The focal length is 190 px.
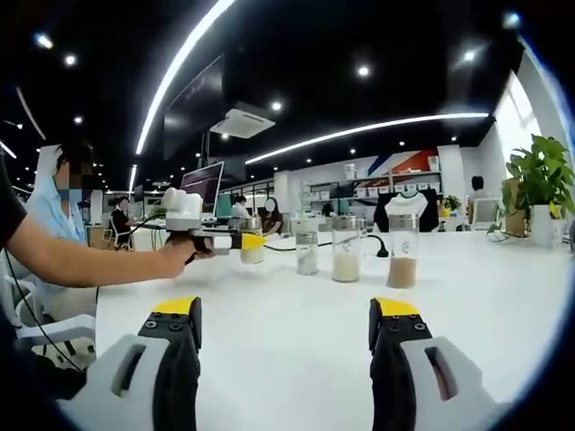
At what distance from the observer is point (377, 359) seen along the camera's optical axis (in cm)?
5.9

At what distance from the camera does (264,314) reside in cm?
22.4

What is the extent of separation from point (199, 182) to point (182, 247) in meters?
0.613

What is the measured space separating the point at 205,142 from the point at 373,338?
3.304 feet

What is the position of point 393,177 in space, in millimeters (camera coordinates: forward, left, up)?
(4190, -2691, 992)

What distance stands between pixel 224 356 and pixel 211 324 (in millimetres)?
65

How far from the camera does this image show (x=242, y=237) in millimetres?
317

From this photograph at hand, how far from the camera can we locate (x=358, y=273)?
32.5 cm

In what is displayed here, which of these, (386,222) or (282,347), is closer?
(282,347)

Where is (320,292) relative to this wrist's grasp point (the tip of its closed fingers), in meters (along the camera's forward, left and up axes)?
(0.162, -0.044, -0.069)

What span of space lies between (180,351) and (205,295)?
0.255 meters

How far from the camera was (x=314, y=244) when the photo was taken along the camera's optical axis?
38.8 centimetres

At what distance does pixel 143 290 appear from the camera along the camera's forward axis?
0.258m

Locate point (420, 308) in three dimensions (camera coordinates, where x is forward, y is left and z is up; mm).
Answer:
(179, -175, -120)

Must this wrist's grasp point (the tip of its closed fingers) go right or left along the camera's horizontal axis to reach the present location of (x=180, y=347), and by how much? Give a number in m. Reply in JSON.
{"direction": "left", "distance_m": 0.054}

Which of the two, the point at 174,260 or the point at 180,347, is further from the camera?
the point at 174,260

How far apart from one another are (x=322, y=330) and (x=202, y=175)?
824mm

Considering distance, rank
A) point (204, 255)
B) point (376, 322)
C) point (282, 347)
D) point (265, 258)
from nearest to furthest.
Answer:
point (376, 322), point (282, 347), point (204, 255), point (265, 258)

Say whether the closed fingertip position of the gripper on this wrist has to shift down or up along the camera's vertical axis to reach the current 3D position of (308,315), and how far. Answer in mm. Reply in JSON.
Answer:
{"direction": "down", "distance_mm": 70}

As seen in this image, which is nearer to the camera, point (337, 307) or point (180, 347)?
point (180, 347)

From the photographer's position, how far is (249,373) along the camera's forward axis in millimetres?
115

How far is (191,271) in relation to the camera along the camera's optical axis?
40.8 cm

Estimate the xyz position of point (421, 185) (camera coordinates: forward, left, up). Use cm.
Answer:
(368.2, -325.3, 75.0)

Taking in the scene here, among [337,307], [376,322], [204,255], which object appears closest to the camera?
[376,322]

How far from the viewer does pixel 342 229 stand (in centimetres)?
32.2

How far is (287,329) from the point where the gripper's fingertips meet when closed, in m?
0.094

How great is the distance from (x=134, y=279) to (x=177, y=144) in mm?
800
